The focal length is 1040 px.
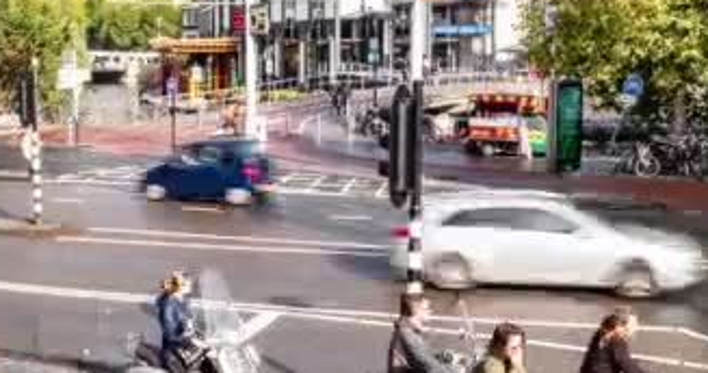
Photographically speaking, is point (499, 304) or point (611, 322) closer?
point (611, 322)

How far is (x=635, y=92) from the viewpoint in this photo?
97.7 feet

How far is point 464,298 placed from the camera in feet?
53.1

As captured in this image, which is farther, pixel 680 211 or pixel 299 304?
pixel 680 211

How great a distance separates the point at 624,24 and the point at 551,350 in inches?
691

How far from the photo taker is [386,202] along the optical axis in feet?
88.5

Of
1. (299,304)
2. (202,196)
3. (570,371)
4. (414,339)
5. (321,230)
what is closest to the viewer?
(414,339)

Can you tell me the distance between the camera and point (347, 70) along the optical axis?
76.3 m

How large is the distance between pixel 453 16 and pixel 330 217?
54515 millimetres

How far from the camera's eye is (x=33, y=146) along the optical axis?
2174cm

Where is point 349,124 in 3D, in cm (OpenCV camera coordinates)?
(-22, -280, 4743)

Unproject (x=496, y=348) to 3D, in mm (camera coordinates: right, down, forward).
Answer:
(1008, 1148, 7571)

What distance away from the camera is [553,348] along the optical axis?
13266 mm

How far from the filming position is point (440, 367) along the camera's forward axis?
28.4 feet

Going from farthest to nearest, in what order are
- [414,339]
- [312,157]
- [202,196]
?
[312,157] → [202,196] → [414,339]

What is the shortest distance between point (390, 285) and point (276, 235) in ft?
17.4

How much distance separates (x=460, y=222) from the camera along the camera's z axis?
54.3 ft

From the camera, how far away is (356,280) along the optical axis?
17.2m

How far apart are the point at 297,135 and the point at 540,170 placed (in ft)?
52.9

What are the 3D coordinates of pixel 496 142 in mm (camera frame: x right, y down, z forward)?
(5187, -1629, 38843)

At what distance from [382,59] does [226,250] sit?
2275 inches

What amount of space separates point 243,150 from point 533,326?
13.1 meters

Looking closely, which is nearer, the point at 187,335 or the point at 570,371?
the point at 187,335
